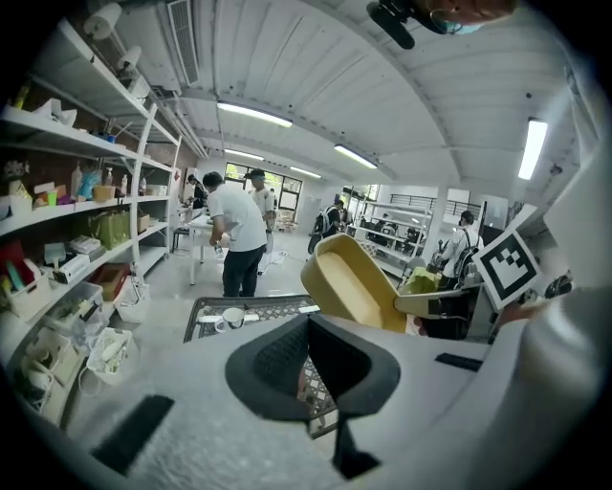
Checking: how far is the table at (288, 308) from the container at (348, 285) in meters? 0.57 meters
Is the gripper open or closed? It is open.
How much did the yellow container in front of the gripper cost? The photo can't show what the yellow container cost.
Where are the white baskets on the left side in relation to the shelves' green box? The white baskets are below the green box.
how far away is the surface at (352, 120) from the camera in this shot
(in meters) 2.04 meters
